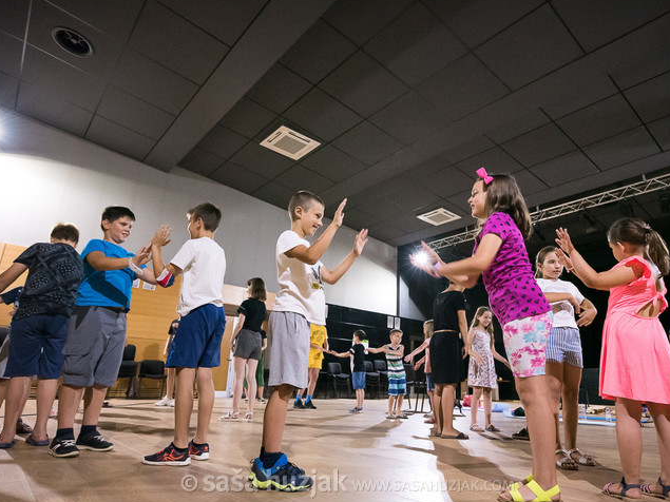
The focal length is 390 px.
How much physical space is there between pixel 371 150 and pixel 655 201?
239 inches

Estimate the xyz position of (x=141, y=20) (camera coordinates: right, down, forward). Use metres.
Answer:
(-2.16, -2.59, 4.45)

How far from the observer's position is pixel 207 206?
2.30 metres

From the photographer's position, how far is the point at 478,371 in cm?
430

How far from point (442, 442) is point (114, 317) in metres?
2.44

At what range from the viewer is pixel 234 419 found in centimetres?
396

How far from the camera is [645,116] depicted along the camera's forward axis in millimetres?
5499

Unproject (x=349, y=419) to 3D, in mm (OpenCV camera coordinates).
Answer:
(182, 2020, 4666)

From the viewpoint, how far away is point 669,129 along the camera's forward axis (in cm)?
568

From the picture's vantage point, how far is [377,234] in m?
10.7

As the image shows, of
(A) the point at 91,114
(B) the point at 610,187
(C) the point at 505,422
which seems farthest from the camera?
(B) the point at 610,187

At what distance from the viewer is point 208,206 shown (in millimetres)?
2297

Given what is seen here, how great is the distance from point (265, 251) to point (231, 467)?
23.3 feet

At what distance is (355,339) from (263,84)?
168 inches

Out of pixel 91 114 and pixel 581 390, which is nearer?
pixel 91 114

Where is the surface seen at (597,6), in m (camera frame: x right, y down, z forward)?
(2.74, -2.54, 4.00)

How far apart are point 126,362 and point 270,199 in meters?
4.27

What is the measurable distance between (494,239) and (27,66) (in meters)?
6.43

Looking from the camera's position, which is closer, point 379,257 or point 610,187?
point 610,187

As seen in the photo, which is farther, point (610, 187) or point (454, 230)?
point (454, 230)

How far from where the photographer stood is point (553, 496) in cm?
133

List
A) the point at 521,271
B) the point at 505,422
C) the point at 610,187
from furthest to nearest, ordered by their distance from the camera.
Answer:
the point at 610,187
the point at 505,422
the point at 521,271

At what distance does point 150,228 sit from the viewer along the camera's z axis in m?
7.12
